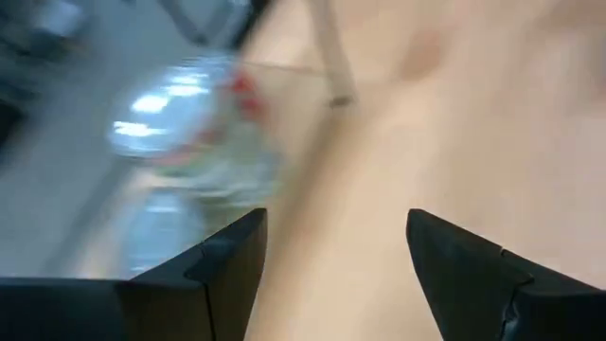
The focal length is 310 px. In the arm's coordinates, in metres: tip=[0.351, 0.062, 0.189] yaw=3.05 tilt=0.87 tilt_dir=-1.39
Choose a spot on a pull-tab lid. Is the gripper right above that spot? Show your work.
Pull-tab lid: pixel (167, 105)
Going straight down, the gripper lands at: (384, 290)
Offset right in the picture ≈ -0.122 m
Offset up in the picture ≈ 0.108 m
Picture right, in the arm's axes = (cos(yaw), sin(yaw)) = (cos(3.05), sin(3.05)) = (-0.996, 0.091)
Picture up, in the arm's axes = (-sin(yaw), cos(yaw)) = (-0.091, -0.996)
Move = offset right × picture right + offset up × picture up = -0.122 × (-0.996, 0.091) + 0.108 × (-0.091, -0.996) = (0.112, -0.119) m
Goal = tip + move = (0.351, 0.062) + (0.112, -0.119) = (0.463, -0.057) m
Length of the move = √(0.112² + (-0.119)²) = 0.163 m
Lined up (within 0.02 m)? 0.163 ≥ 0.02, so no
